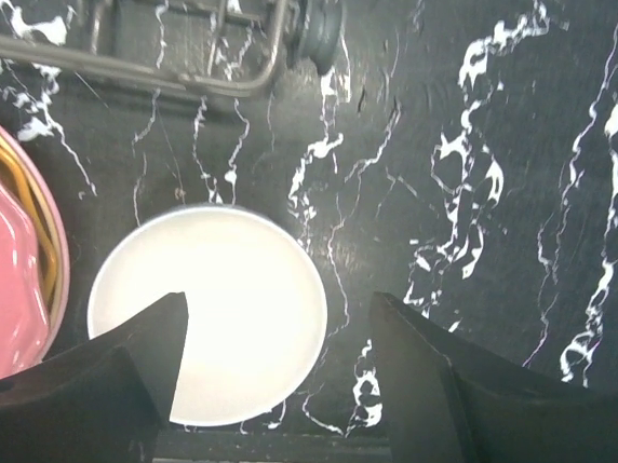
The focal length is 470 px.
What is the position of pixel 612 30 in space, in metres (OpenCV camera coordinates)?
(0.187, -0.124, 0.301)

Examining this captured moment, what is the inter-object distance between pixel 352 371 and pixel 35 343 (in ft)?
0.653

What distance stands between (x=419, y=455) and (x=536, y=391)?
0.123ft

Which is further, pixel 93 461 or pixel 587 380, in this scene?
pixel 587 380

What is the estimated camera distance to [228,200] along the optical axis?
11.11 inches

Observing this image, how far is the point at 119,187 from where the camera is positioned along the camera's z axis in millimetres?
269

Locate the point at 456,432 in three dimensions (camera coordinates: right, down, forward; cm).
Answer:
(2.4, 3.3, 7.8)

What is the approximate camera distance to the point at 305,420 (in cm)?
32.6

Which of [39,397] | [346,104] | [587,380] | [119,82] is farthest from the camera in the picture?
[587,380]

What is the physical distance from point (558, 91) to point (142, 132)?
10.12 inches

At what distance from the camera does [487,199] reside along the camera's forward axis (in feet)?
1.023

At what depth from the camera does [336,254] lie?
0.991 feet

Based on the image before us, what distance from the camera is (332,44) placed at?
0.582ft

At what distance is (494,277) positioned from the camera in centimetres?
32.6

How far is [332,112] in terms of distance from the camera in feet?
0.924

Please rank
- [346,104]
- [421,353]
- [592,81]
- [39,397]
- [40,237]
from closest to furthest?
[39,397] < [421,353] < [40,237] < [346,104] < [592,81]

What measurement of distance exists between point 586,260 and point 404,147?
15.8 cm

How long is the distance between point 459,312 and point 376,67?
0.565ft

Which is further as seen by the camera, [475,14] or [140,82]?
[475,14]

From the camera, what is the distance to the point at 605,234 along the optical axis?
0.334 meters

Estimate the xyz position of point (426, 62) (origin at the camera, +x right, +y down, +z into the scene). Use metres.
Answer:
(0.069, -0.101, 0.285)

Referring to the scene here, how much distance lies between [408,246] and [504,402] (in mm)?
251
